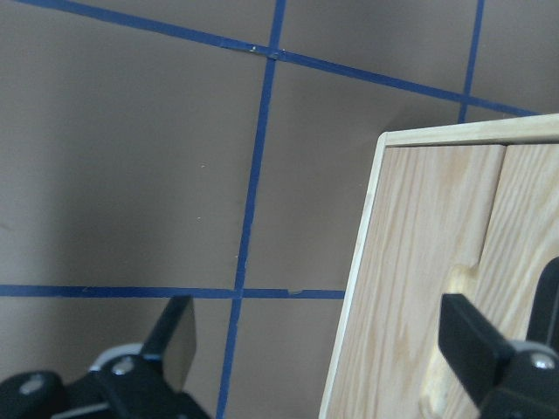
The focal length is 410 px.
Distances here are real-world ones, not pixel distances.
What's the distance between the spot at pixel (505, 271) and the spot at pixel (141, 110)? 12.2 inches
What's the distance between the spot at pixel (482, 272) and the spot at pixel (64, 87)? 13.9 inches
What's the distance between the spot at pixel (244, 243) and the spot at pixel (146, 58)? 7.5 inches
I want to know how far the spot at pixel (146, 58) is from the camera. 13.8 inches
How much distance separates the camera from the spot at pixel (505, 271)? 10.6 inches
Can you tell me whether the spot at pixel (482, 272) or the spot at pixel (244, 243) is closer to the camera? The spot at pixel (482, 272)
